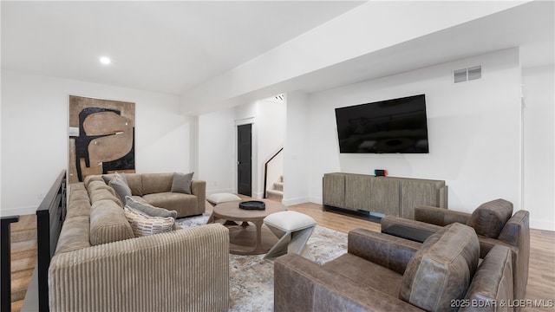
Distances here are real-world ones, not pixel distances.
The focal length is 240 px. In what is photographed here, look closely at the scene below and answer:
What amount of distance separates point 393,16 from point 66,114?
239 inches

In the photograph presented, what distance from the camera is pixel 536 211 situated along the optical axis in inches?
147

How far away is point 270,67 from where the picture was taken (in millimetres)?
3695

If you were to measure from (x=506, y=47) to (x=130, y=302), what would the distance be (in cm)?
466

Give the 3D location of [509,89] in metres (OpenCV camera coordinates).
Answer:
(3.08, -0.88, 3.21)

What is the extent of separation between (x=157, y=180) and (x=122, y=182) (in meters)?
1.01

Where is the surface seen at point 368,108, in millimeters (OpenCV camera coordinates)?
(1680, -868, 4441)

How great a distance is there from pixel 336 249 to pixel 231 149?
497 cm

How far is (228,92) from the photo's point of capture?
4.61 metres

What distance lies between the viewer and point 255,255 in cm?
282

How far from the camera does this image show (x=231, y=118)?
23.9ft

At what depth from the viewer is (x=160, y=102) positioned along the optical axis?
20.1 feet

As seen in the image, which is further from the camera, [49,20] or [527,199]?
[527,199]

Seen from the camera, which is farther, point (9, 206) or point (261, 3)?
point (9, 206)

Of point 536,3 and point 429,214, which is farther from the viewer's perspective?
point 429,214

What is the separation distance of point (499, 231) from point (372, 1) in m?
2.39

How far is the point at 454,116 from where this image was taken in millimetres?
3689

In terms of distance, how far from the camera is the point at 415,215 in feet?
8.99

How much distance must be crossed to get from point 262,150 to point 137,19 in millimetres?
4310

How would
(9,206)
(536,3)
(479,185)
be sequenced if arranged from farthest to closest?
(9,206) > (479,185) > (536,3)

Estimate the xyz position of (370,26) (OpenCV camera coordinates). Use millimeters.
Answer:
(980, -1363, 2543)

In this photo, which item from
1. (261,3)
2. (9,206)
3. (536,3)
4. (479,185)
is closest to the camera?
(536,3)

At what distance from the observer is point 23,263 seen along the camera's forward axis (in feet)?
8.49
